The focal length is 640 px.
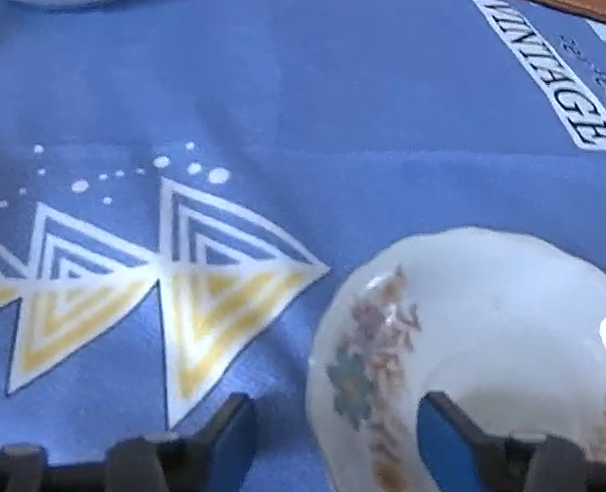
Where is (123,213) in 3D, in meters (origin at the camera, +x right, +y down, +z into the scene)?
(-0.062, -0.011, 0.212)

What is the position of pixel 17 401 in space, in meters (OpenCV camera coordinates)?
(-0.080, 0.042, 0.159)

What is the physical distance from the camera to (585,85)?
12.92 inches

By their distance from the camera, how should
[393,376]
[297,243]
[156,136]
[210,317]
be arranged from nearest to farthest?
[393,376], [210,317], [297,243], [156,136]

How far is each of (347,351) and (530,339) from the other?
2.26 inches

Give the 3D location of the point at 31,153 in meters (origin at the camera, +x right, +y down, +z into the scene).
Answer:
(-0.105, -0.036, 0.228)

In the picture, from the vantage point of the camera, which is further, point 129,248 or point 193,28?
point 193,28

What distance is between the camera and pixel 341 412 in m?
0.15

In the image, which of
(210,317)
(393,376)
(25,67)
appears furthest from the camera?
(25,67)

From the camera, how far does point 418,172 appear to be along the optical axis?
24.8 cm

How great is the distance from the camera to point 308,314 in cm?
19.4

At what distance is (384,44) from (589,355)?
0.21m

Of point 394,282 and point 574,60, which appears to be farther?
point 574,60

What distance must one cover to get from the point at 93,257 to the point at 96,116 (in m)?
0.08

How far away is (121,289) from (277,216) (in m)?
0.06

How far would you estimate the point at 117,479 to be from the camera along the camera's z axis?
0.09 m

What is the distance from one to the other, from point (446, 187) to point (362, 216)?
0.04 m

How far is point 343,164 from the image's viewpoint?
24.5cm

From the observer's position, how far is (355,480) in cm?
14.4

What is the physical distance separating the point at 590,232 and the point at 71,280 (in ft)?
0.64

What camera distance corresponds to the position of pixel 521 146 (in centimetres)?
27.2

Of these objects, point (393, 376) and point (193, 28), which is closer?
point (393, 376)

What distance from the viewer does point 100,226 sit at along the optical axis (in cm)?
20.7
